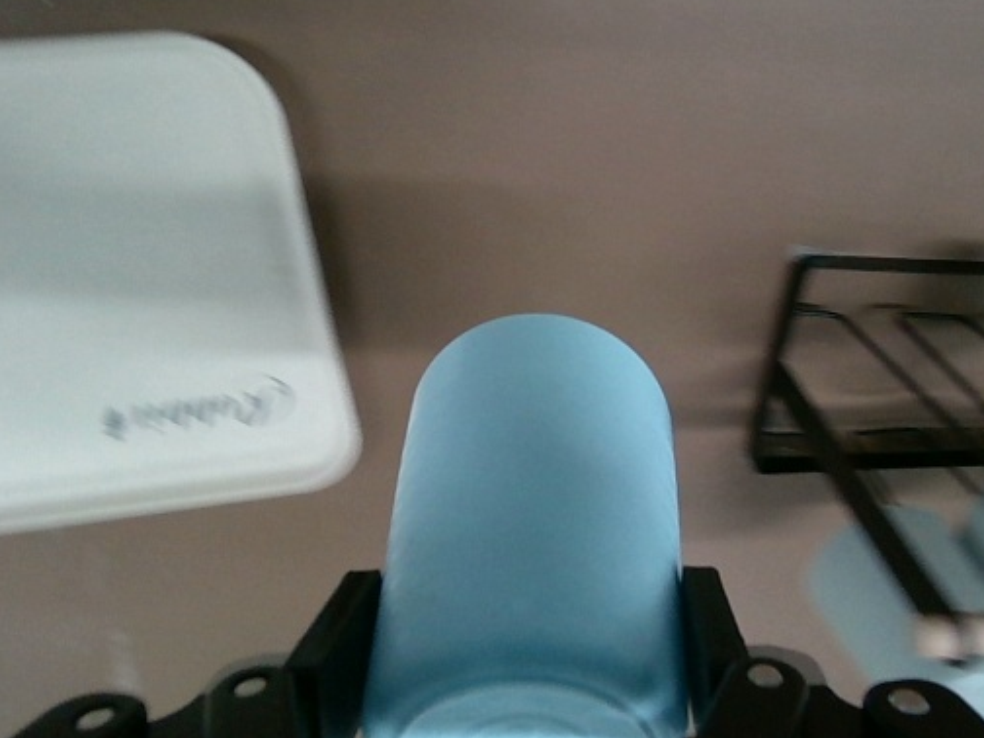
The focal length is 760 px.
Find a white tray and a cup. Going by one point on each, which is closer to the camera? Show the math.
White tray: pixel (147, 364), depth ≈ 34.7 cm
Cup: pixel (528, 656), depth ≈ 11.6 cm
Comparison: 11.6 < 34.7
Closer to the camera: cup
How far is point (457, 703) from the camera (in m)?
0.115
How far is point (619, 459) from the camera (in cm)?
15.6
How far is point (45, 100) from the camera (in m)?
0.287
